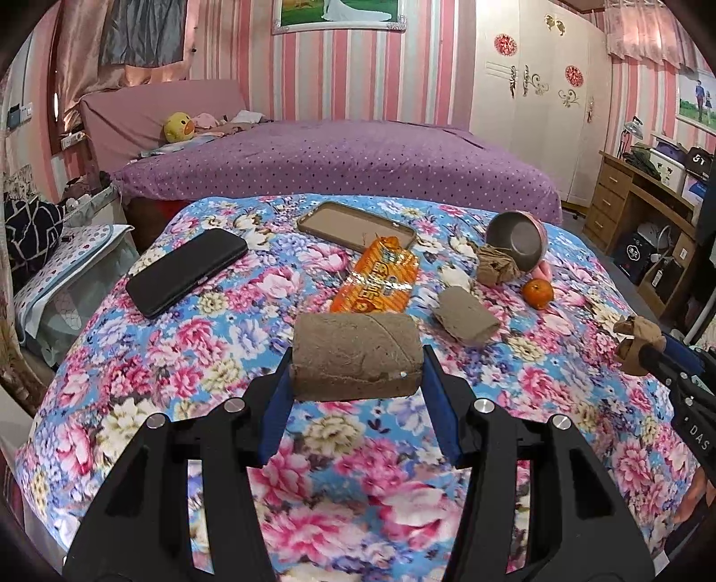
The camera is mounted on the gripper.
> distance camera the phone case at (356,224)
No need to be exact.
about 36cm
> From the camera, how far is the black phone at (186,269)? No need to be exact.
about 27cm
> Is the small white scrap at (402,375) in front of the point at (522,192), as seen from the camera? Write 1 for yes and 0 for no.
1
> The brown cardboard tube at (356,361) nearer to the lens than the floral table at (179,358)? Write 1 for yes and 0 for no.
1
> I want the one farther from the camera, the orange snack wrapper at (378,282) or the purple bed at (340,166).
the purple bed
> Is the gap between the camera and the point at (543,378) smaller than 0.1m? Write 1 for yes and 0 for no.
0
